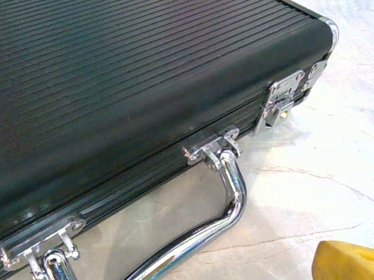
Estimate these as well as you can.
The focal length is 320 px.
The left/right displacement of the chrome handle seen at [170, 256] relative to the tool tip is 0.8 cm right.
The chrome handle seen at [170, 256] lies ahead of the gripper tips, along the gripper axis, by 4.1 cm.
